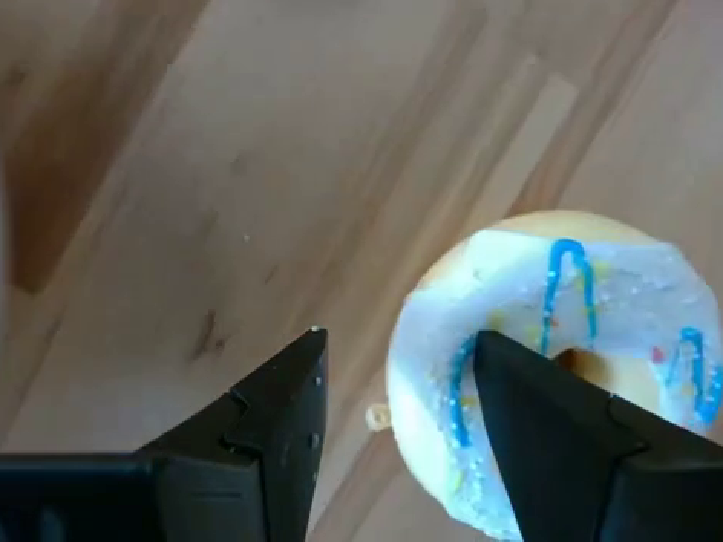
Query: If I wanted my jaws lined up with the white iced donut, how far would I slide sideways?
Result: right 3.0 centimetres
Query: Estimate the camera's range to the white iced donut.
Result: 10.3 centimetres
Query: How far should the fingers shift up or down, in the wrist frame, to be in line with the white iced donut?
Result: up 1.9 centimetres
